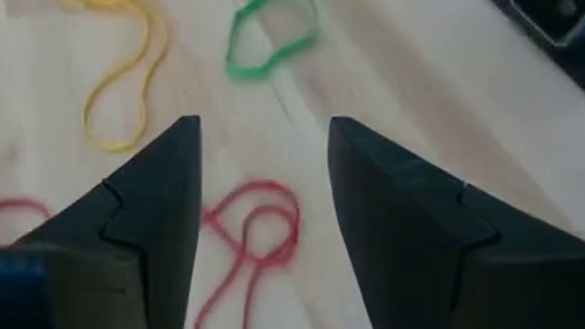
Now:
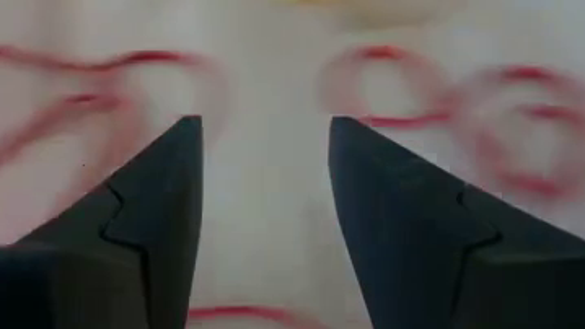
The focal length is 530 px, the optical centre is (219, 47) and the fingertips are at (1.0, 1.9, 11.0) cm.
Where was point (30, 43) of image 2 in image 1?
out of view
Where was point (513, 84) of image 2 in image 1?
[250, 194]
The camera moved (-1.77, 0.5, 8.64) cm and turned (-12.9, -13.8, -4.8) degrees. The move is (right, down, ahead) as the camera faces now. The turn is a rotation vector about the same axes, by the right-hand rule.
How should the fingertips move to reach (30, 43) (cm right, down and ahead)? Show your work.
Same point in image 1: out of view, so can't triangulate
Depth ≈ 18.2 cm
Right of the camera = (x - centre x) · depth / focal length = (30 - 219) · 18.2 / 530 = -6.5 cm
Down from the camera = (y - centre y) · depth / focal length = (43 - 47) · 18.2 / 530 = -0.1 cm
Offset = (right, down, depth) - fingertips = (-6.5, -0.1, 18.2) - (1.0, 1.9, 11.0) = (-7.5, -2.0, 7.2) cm
Between the fingers? no
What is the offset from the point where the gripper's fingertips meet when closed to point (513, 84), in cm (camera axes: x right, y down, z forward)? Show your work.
Same point in image 1: (250, 194)
Lens distortion: small
Without the rotation = (250, 194) rotated by (12.9, 13.8, 4.8) degrees = (371, 82)
Parallax in x = 371 - 513 = -142 px
Pixels from centre = 371 - 219 = 152 px
Depth = (focal length · move right - pixels from centre · move ahead) / parallax = (530 · (-1.77) - 152 · 8.64) / (-142) = (-938.1 - 1313.28) / (-142) = -2251.38 / (-142) = 15.9 cm
Right of the camera = (x - centre x) · depth / focal length = (513 - 219) · 15.9 / 530 = 8.8 cm
Down from the camera = (y - centre y) · depth / focal length = (84 - 47) · 15.9 / 530 = 1.1 cm
Offset = (right, down, depth) - fingertips = (8.8, 1.1, 15.9) - (1.0, 1.9, 11.0) = (7.8, -0.8, 4.9) cm
Between the fingers? no
